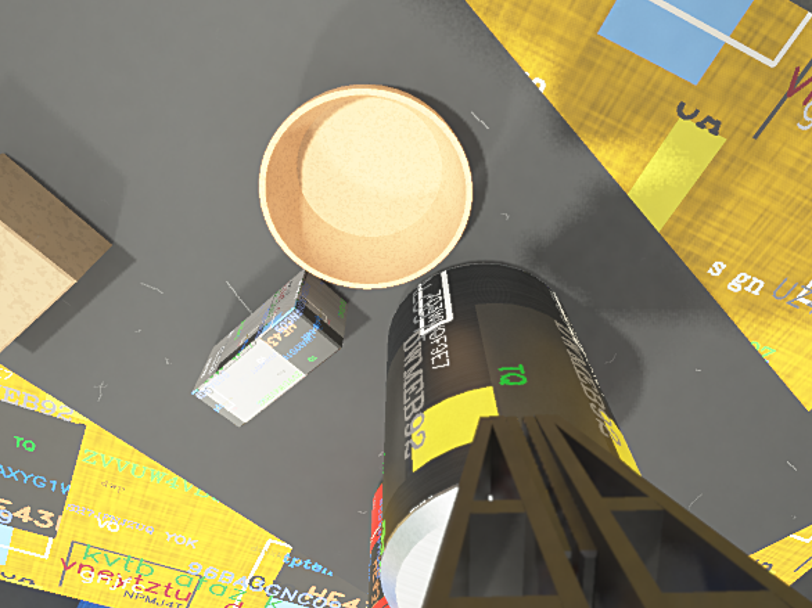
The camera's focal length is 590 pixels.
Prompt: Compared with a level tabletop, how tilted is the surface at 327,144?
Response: 0°

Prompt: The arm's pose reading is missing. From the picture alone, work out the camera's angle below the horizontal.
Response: 58°

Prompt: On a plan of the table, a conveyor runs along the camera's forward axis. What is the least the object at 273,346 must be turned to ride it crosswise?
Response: 42°

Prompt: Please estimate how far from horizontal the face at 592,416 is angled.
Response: 90°

